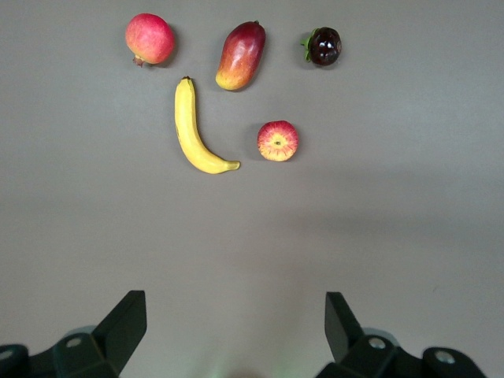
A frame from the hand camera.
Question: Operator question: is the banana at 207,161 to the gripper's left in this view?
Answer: Yes

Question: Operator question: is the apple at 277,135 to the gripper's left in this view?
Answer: No

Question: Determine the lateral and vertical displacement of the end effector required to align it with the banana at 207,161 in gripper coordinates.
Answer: Left 7.9 cm and up 8.3 cm

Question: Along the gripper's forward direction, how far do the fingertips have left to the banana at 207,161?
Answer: 42.0 cm

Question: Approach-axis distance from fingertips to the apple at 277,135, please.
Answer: 38.2 cm

